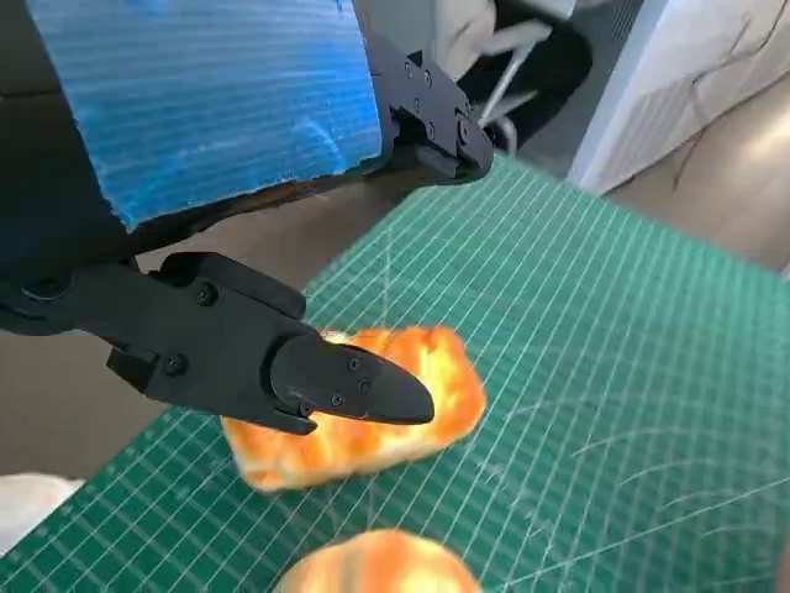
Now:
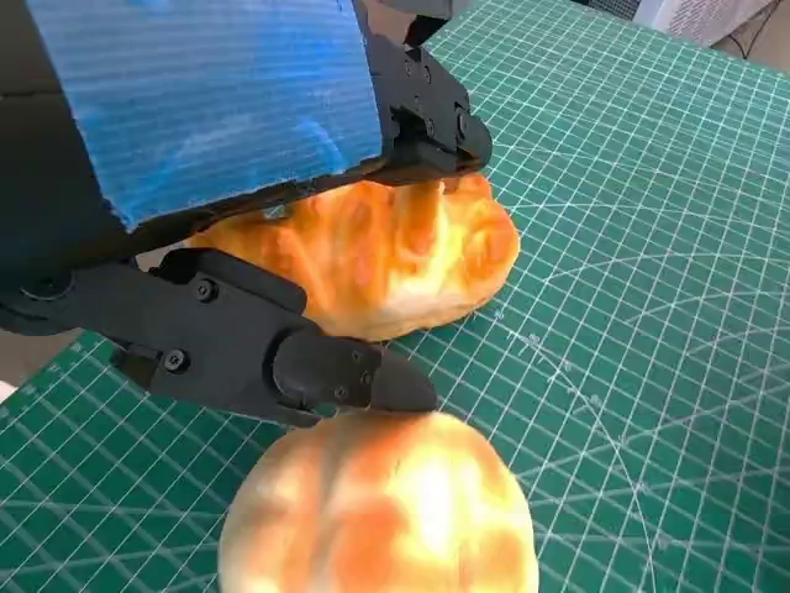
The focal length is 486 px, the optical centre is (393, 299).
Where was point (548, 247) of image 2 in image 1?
[509, 388]
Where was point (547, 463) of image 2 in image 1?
[509, 581]
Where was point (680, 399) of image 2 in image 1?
[616, 525]
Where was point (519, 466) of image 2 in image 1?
[486, 582]
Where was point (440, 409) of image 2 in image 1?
[421, 532]
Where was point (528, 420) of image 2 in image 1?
[493, 543]
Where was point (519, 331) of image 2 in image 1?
[485, 463]
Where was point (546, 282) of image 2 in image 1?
[507, 419]
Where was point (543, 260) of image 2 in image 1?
[505, 399]
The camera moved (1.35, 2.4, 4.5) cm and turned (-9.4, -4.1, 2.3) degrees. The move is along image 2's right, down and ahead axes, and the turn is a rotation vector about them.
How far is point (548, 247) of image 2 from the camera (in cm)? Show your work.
Same point in image 1: (509, 388)
Lens distortion: small
Without the rotation = (509, 388) rotated by (9.4, 4.1, -2.3) degrees = (546, 303)
Shift in y = 303 - 247 = 56 px
Pixels from centre = 303 - 299 = 4 px
Depth = (focal length * move down - pixels from centre * move ahead) / shift = (486 * 2.4 - 4 * 4.5) / 56 = (1166.4 - 18) / 56 = 1148.4 / 56 = 20.5 cm
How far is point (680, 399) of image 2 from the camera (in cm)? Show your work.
Same point in image 1: (616, 525)
Lens distortion: small
Without the rotation = (616, 525) rotated by (9.4, 4.1, -2.3) degrees = (652, 431)
Shift in y = 431 - 399 = 32 px
Pixels from centre = 431 - 299 = 132 px
Depth = (focal length * move down - pixels from centre * move ahead) / shift = (486 * 2.4 - 132 * 4.5) / 32 = (1166.4 - 594) / 32 = 572.4 / 32 = 17.9 cm
